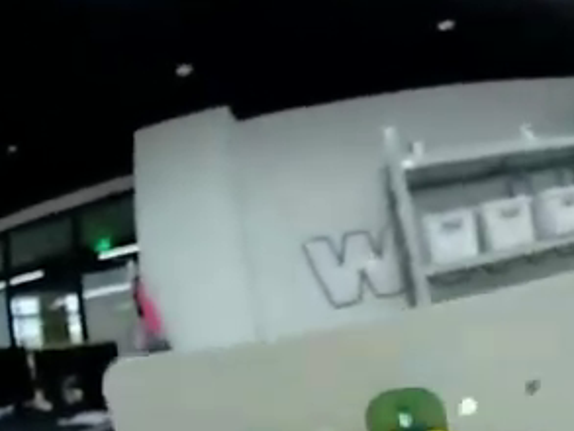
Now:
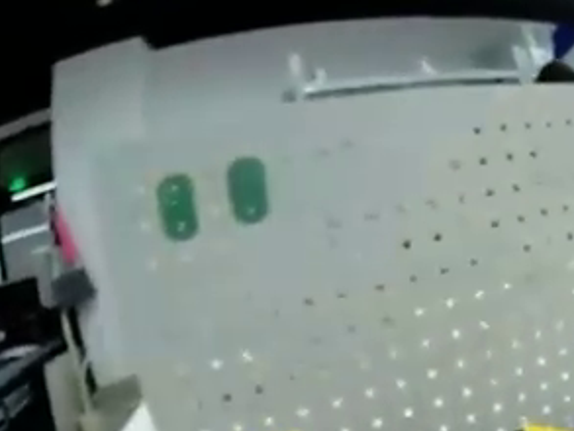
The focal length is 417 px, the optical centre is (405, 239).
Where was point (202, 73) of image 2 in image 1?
[292, 144]
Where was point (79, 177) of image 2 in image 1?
[162, 246]
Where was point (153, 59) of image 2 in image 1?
[239, 129]
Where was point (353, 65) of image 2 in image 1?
[449, 134]
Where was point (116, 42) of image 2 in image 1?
[200, 111]
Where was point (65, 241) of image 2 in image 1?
[148, 312]
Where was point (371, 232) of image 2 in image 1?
out of view
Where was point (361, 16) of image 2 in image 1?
[453, 82]
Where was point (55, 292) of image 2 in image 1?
hidden
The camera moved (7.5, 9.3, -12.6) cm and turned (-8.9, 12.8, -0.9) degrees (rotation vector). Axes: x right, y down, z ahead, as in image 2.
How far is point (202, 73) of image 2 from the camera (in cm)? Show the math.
In image 1: (292, 144)
Lens distortion: too large to triangulate
Depth ≈ 250.5 cm
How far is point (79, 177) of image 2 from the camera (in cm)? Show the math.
In image 1: (162, 246)
Lens distortion: too large to triangulate
Depth ≈ 204.9 cm
